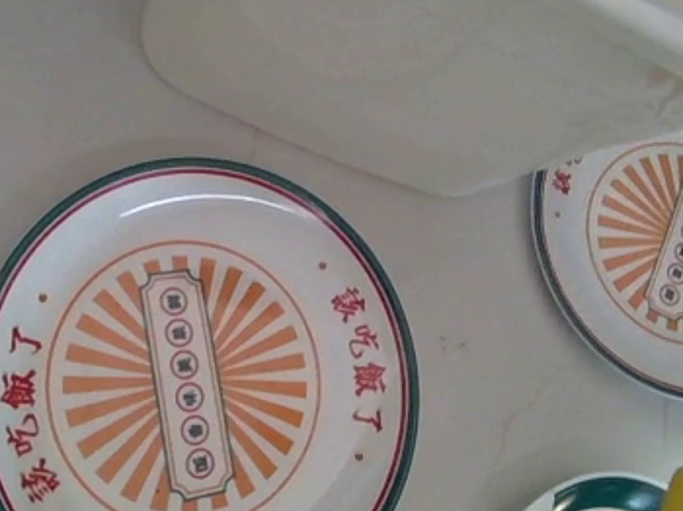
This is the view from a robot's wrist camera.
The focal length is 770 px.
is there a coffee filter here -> no
